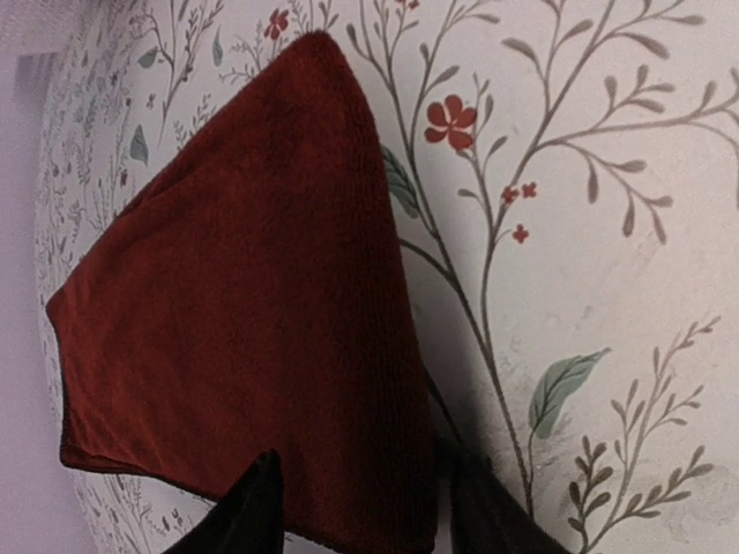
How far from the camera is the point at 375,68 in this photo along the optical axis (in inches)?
4.21

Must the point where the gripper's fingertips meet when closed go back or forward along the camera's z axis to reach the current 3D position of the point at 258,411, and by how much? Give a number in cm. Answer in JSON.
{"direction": "forward", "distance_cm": 2.9}

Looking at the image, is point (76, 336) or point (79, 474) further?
point (79, 474)

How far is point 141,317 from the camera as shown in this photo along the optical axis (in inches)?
6.45

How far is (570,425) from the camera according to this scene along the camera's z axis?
0.080 meters

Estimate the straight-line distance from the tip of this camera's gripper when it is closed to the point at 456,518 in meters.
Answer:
0.026

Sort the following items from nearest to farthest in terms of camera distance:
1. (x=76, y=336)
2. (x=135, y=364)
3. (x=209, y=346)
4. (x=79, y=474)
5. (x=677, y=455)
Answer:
(x=677, y=455) < (x=209, y=346) < (x=135, y=364) < (x=76, y=336) < (x=79, y=474)

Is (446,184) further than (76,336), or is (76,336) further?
(76,336)

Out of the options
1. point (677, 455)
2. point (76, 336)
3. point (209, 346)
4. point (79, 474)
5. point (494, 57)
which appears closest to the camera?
point (677, 455)

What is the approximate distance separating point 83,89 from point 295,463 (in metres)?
0.366

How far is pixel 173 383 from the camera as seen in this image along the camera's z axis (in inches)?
5.91

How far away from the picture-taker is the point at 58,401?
33.5 centimetres

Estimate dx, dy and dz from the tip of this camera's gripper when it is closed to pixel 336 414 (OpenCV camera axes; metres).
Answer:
(-0.009, -0.012, 0.011)

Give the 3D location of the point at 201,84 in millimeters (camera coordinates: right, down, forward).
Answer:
(-76, -86, 156)

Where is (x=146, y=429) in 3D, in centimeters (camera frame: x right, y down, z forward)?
(-11.2, 8.0, 16.8)

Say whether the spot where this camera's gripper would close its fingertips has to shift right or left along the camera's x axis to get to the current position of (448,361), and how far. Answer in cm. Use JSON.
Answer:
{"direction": "right", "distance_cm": 2.1}

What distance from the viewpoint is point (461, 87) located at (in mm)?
93

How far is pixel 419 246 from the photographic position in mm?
101

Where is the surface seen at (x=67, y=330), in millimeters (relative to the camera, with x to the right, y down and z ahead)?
(-222, 44, 233)

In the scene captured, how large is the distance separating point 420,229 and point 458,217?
0.011 metres

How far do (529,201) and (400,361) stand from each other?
1.97 inches

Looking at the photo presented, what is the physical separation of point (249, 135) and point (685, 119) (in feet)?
0.410

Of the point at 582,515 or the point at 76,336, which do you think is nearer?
the point at 582,515

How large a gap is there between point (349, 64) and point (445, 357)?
0.300ft

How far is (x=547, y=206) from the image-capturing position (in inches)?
3.27

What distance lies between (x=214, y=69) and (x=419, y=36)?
0.101m

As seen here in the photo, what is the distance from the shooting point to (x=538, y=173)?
84 mm
